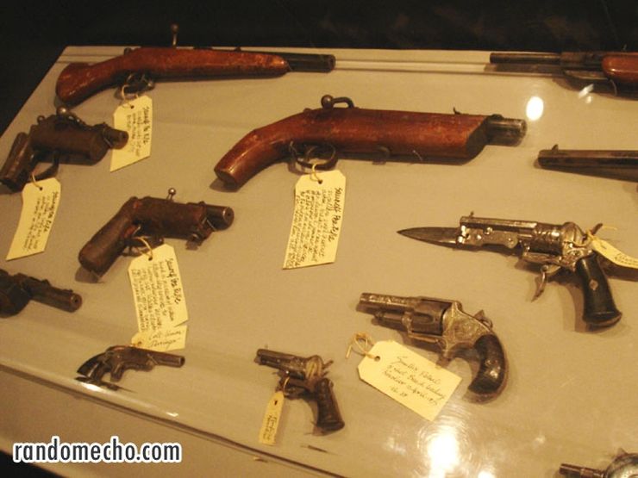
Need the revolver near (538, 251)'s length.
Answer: 25.0 centimetres.
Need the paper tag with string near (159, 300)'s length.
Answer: 12.9 centimetres.
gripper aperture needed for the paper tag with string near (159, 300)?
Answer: 6.3 centimetres.
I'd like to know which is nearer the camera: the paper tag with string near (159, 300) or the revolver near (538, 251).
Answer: The revolver.
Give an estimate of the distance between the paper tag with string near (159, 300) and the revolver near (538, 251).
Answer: 47.5 centimetres.
